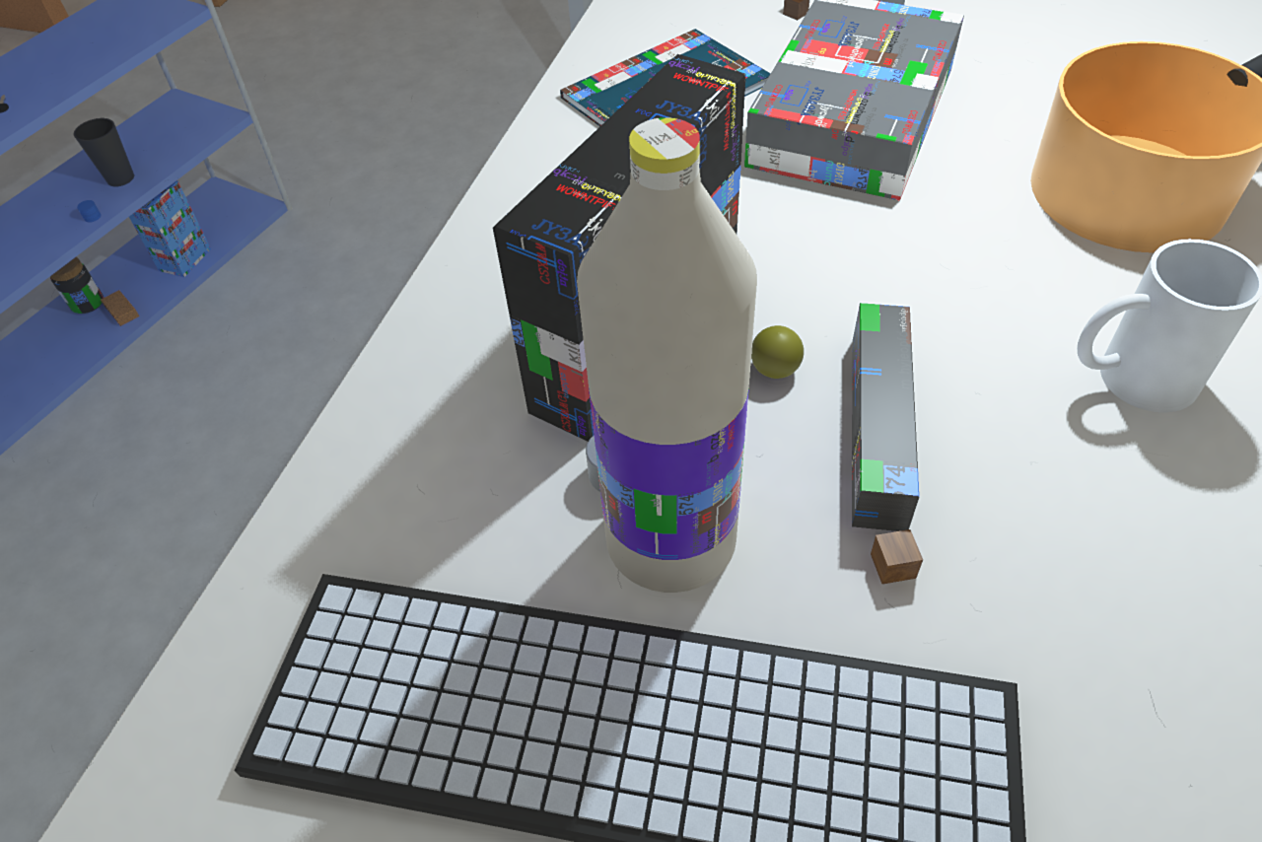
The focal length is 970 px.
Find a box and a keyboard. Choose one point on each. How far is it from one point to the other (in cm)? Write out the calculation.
Box: pixel (883, 419), depth ~ 65.5 cm
Keyboard: pixel (628, 728), depth ~ 55.5 cm
Offset across the image ~ 24.7 cm
Depth offset = 65.5 - 55.5 = 10.0 cm
Straight-line distance = sqrt(offset across the image**2 + depth offset**2) = sqrt(24.7**2 + 10.0**2) = 26.6 cm
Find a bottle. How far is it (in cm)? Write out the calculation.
Location: (668, 366)
Edge pixels: (585, 348), (750, 361)
Apparent span = sqrt((750 - 585)**2 + (361 - 348)**2) = 166 px
Actual span ~ 8.3 cm
Distance = focal length * actual span / apparent span = 970 * 8.3 / 166 = 48.5 cm
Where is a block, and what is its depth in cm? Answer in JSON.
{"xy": [896, 556], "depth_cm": 60.9}
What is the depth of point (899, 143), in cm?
82.4
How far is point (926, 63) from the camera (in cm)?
89.7
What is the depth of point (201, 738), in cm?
57.6
